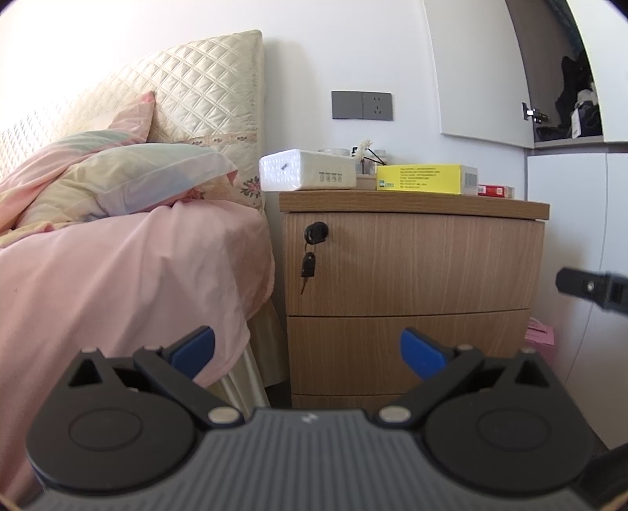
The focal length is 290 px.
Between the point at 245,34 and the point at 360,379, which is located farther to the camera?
the point at 245,34

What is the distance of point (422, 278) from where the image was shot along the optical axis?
37.7 cm

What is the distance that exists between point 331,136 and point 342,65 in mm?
229

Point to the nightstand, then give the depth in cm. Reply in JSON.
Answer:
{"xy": [412, 267], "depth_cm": 37.4}

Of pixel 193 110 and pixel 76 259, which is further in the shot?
pixel 193 110

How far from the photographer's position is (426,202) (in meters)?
0.345

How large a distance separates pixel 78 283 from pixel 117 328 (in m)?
0.046

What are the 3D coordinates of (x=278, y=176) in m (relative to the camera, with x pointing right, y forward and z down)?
(-0.051, 0.426, -0.128)

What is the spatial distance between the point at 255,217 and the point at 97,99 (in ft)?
2.501

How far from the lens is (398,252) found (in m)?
0.371

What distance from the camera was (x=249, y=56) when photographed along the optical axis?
647mm

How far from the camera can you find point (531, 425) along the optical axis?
4.4 cm

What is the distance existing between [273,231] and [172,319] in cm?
55.6

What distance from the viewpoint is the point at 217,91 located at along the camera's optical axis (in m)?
0.647

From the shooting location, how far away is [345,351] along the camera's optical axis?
0.412 meters

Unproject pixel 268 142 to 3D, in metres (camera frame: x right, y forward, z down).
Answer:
(-0.126, 0.792, -0.343)

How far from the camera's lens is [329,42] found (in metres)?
0.691

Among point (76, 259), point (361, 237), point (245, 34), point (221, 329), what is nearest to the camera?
point (76, 259)
